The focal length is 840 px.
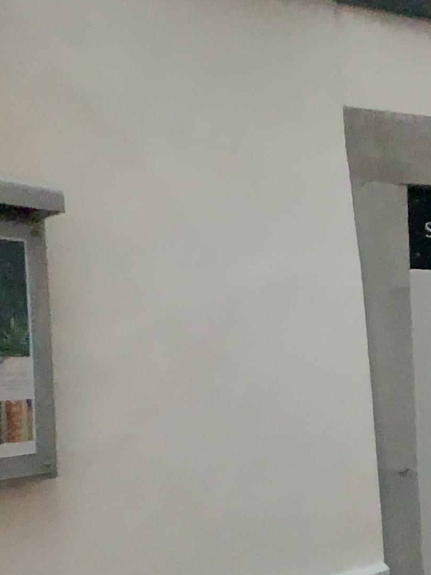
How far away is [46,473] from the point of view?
5.47 ft

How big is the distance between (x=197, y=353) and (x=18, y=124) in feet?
2.27

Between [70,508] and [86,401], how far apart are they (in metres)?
0.23

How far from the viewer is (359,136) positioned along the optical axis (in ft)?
9.07

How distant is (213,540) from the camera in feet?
6.73

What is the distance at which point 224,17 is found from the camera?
7.88ft

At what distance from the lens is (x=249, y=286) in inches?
90.6

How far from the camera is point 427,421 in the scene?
277 cm

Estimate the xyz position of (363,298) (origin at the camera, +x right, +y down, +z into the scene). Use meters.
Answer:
(0.47, 0.03, 2.67)

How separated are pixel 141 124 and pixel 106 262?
0.38m

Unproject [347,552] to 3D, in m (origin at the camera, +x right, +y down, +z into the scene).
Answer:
(0.39, 0.79, 2.43)

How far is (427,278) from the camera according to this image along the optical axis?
9.31 feet

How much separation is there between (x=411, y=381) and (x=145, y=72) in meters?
1.35

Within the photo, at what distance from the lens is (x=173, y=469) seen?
6.49 feet

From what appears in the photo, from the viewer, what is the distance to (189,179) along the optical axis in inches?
86.0

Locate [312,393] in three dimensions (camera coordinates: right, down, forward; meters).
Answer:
(0.28, 0.31, 2.43)

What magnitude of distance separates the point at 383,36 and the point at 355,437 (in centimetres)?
135
